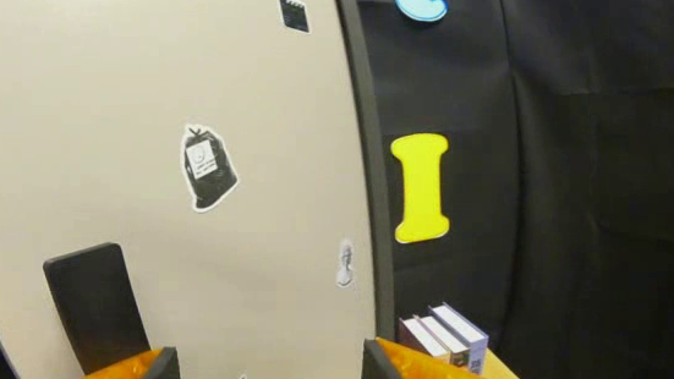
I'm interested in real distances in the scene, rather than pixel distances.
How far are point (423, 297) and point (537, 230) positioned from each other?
1.391 ft

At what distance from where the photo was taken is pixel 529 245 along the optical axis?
3.828ft

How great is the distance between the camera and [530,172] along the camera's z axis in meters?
1.140

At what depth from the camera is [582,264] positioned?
0.989 meters

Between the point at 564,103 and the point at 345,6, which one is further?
the point at 564,103

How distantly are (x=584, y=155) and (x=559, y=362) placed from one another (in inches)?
28.69

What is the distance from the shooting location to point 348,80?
392 millimetres

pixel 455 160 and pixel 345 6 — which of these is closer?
pixel 345 6

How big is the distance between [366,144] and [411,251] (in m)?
0.796

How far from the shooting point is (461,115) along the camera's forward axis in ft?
3.657

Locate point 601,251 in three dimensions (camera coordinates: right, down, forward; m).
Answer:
(0.744, 0.195, 0.928)

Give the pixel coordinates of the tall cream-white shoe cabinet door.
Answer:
(135, 127)

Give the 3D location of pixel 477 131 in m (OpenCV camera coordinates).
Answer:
(0.422, -0.191, 1.131)

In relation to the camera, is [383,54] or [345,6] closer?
[345,6]

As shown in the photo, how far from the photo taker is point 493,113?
1.137m

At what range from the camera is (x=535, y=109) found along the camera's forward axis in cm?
110.5

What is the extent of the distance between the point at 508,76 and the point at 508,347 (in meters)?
1.039

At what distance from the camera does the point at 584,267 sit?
98.4 centimetres
